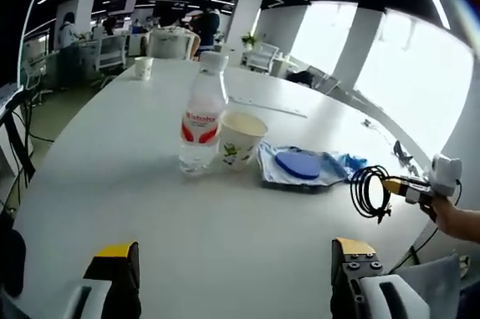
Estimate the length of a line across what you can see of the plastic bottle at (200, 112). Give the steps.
Physical size: about 4.1 cm
Endpoints: (185, 109), (219, 116)
Size in the image = sqrt((219 - 185)^2 + (116 - 109)^2) = 35 px
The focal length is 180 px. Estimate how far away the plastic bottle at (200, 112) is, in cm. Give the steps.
Depth = focal length * physical size / size in the image = 180 * 4.1 / 35 = 21.1 cm
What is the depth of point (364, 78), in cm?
185.4
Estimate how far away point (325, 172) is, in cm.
34.3
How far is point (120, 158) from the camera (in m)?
0.257
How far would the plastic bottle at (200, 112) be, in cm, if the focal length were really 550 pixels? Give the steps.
Depth = focal length * physical size / size in the image = 550 * 4.1 / 35 = 64.4 cm
